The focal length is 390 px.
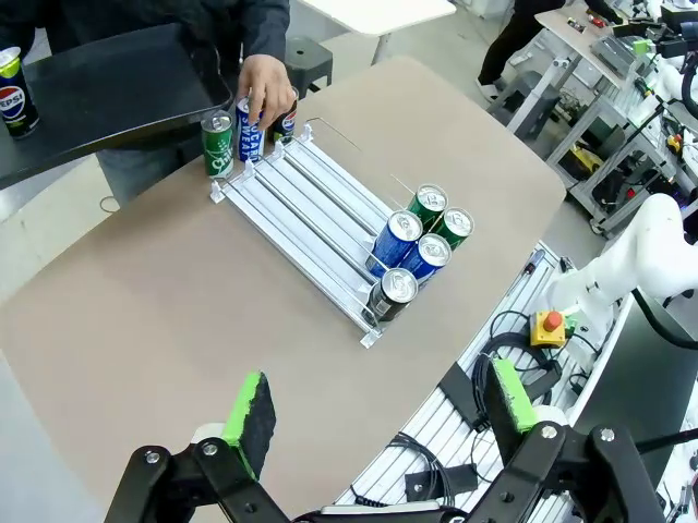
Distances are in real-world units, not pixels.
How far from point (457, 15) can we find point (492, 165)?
9.944ft

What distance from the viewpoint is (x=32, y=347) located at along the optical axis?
0.480 meters

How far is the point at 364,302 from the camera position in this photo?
646mm

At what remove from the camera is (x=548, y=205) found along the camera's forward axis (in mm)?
867

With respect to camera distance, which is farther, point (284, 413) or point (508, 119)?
point (508, 119)

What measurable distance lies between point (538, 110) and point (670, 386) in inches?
72.45

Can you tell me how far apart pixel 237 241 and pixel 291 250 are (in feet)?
0.311

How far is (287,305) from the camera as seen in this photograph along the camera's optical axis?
62.1cm

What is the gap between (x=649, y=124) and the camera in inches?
64.62

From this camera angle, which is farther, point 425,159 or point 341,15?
point 341,15

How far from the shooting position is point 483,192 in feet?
2.704

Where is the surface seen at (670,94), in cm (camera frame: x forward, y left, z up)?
(145.7, -169.6, 100.2)

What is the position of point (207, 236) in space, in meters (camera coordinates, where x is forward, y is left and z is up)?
(0.634, 0.252, 0.072)

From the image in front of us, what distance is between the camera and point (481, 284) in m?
0.726

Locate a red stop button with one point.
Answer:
(551,321)

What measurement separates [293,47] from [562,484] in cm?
190.7

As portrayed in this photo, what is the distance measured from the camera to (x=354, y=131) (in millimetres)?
806

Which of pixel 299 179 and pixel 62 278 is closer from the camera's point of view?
pixel 62 278
